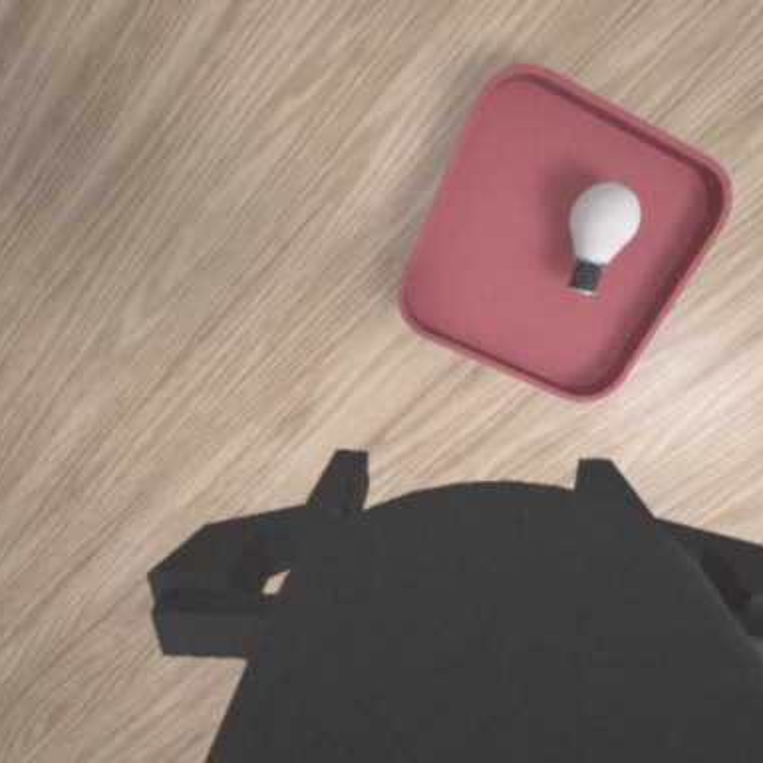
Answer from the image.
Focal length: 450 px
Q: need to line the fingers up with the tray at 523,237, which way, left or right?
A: Right
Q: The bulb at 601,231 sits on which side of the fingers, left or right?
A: Right
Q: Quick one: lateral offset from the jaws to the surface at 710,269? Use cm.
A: Right 9.9 centimetres
